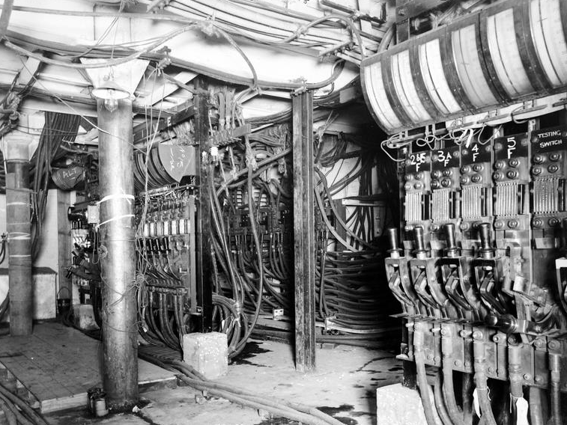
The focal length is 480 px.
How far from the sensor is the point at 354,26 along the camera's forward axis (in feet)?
11.9

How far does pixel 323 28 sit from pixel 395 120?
1.23 meters

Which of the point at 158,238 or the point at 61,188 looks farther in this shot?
the point at 61,188

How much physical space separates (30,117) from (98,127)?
11.5ft

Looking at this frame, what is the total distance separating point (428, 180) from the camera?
3.07 metres

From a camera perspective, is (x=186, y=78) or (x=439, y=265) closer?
(x=439, y=265)

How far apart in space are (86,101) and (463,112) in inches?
167

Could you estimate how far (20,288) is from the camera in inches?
273

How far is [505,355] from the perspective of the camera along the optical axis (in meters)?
2.55

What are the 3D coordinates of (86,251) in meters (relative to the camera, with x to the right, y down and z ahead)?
(-3.30, 0.66, 8.02)

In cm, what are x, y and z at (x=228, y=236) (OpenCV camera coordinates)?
(-81, 34, 697)

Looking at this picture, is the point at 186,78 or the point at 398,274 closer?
the point at 398,274

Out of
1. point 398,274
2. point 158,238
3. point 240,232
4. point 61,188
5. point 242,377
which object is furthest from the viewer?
point 61,188

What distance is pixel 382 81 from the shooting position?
307cm

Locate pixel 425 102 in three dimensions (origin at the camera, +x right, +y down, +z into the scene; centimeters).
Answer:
(86, -67, 289)

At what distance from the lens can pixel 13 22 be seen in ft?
12.2

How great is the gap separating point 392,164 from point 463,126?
160 inches

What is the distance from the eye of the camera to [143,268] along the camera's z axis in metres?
5.89

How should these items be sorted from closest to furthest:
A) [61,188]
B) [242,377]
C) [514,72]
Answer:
[514,72] → [242,377] → [61,188]

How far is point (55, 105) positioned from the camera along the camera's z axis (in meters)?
5.89

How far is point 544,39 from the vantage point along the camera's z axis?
231cm

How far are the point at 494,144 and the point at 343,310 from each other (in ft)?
12.1

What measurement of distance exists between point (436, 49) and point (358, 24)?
128 cm
